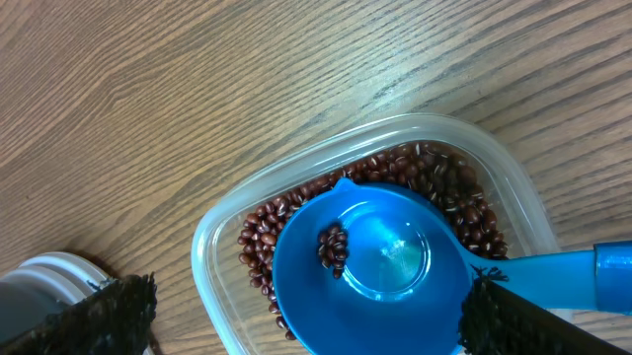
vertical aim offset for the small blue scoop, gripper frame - Down 6.6 centimetres.
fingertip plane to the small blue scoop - 5.4 centimetres.
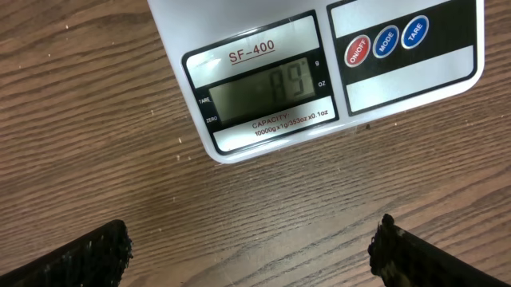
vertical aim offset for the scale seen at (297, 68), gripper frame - Up 4.9 centimetres.
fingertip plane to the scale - 6.2 centimetres.
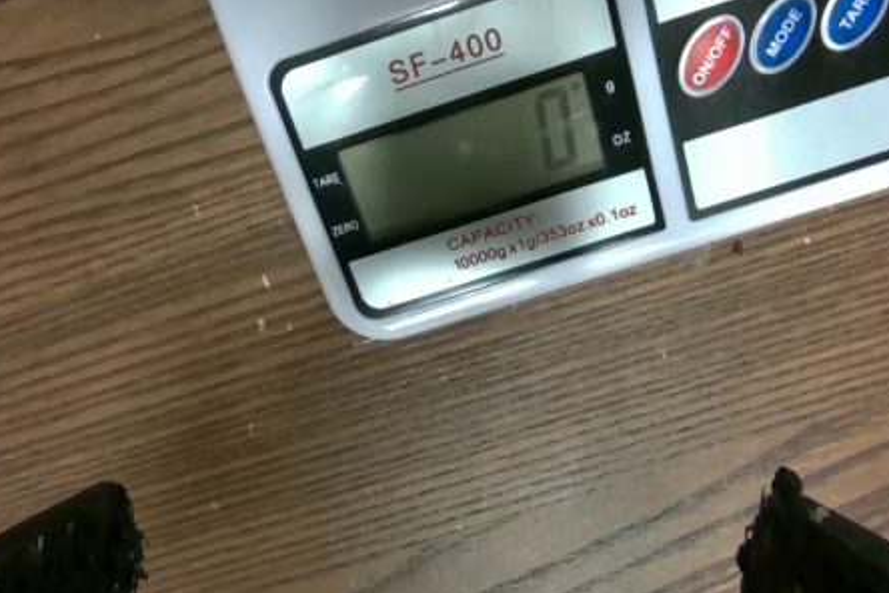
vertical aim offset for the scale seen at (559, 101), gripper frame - Up 4.9 centimetres.
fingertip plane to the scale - 6.2 centimetres.
